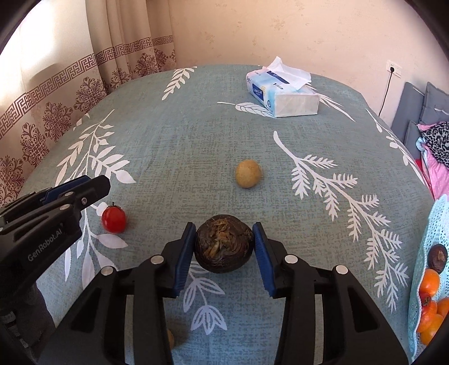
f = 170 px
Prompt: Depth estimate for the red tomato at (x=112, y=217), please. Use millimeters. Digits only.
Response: 136

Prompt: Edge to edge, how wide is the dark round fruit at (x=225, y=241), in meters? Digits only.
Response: 0.037

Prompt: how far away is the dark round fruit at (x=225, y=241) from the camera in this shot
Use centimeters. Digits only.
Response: 9.9

